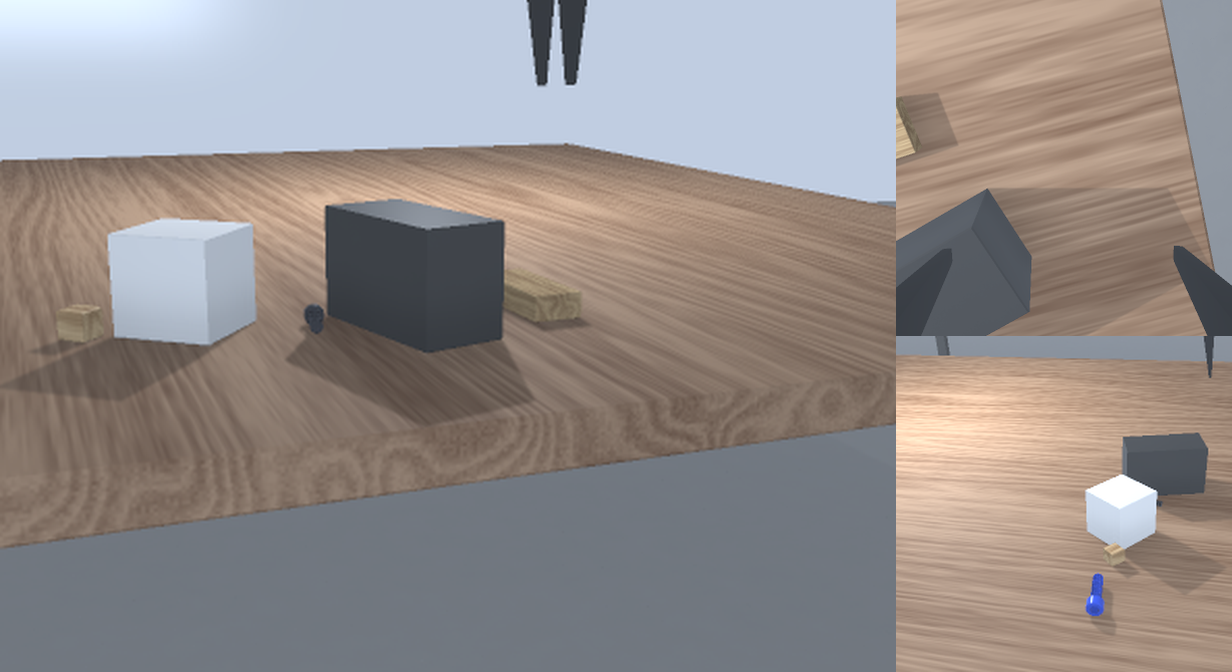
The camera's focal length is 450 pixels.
Along the camera's viewing axis, the point at (1006, 252) is 9.8 inches out.
Along the camera's viewing axis, the box @ (966, 293) is 8.9 inches out.
Along the camera's viewing axis, the point at (1150, 331) is 12.5 inches out.
Along the camera's viewing axis, the point at (1187, 196) is 11.6 inches out.
Along the camera's viewing axis, the point at (1142, 115) is 11.1 inches out.
